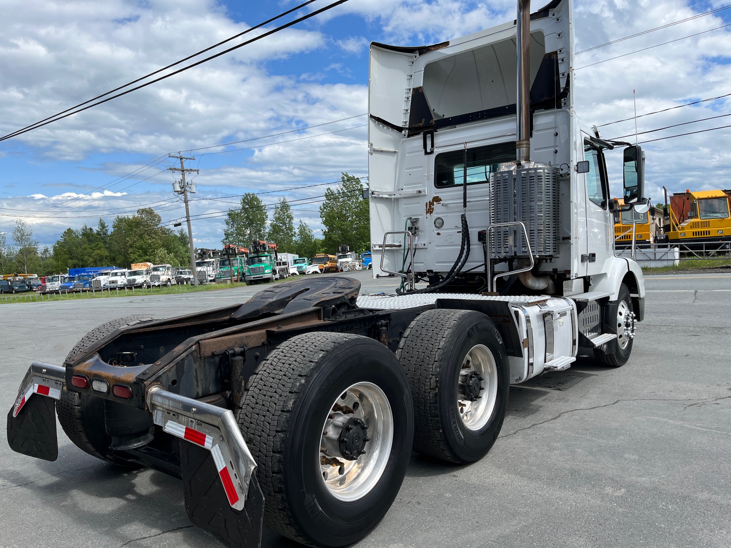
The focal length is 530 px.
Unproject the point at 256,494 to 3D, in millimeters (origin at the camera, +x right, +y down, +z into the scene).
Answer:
(-438, 888, 2121)

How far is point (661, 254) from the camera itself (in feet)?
74.7

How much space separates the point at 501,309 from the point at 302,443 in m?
2.34

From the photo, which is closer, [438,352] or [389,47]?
[438,352]

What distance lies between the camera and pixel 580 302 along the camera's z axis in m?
5.47

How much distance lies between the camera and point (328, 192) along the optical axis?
215 ft

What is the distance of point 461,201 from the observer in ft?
20.3

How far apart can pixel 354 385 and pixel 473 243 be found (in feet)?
12.1

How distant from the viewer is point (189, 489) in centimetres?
232

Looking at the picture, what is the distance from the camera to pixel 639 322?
904cm

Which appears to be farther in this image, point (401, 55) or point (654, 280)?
point (654, 280)

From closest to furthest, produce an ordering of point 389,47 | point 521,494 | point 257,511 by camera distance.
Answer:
point 257,511 < point 521,494 < point 389,47

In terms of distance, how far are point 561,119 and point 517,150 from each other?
622mm

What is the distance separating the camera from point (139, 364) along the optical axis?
359 centimetres

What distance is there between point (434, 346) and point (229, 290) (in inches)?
1341

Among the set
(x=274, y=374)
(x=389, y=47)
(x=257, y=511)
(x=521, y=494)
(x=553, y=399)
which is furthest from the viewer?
(x=389, y=47)

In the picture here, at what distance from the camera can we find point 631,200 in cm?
650

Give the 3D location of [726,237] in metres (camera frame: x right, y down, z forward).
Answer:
(16.54, -1.69, 24.22)

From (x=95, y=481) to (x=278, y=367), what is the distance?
206 cm

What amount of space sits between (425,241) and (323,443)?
4021 millimetres

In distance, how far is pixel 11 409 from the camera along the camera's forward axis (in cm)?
336

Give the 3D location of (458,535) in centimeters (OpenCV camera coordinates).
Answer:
(48, 135, 272)
